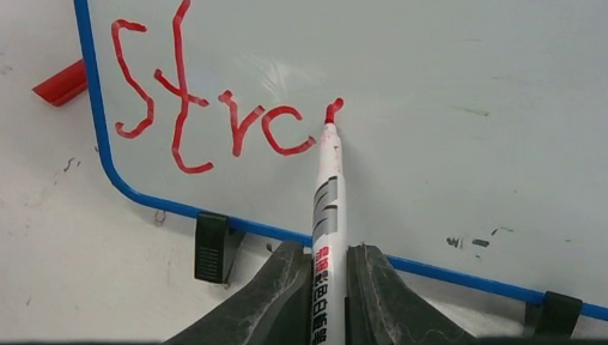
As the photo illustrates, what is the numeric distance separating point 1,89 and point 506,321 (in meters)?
0.304

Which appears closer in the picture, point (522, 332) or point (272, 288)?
point (272, 288)

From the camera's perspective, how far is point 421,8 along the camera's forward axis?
16.4cm

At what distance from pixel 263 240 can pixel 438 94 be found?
4.53 inches

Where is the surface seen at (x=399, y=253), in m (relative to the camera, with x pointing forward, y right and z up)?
(0.208, 0.039, -0.033)

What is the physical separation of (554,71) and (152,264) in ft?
0.641

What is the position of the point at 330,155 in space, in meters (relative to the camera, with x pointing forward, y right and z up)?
(0.176, 0.009, 0.006)

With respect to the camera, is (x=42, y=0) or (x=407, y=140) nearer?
(x=407, y=140)

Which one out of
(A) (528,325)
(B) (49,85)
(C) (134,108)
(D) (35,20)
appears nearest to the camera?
(A) (528,325)

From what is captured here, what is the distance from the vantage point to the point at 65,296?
10.08 inches

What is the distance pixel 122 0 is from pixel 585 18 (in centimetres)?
16.1

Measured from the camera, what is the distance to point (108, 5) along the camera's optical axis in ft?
0.673

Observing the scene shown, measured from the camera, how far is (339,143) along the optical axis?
7.29 inches

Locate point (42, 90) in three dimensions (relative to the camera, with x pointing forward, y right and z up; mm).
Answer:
(297, -143, 45)

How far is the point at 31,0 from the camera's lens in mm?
343

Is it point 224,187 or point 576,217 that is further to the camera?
point 224,187

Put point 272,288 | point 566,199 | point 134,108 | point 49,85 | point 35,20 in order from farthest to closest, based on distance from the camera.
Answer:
point 35,20 → point 49,85 → point 134,108 → point 566,199 → point 272,288

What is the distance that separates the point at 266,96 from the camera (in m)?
0.198

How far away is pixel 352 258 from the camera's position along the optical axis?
5.02 inches

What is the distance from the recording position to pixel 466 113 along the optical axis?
17.3cm

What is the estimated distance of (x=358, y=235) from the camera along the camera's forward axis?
0.690ft

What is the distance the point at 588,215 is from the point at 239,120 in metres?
0.133
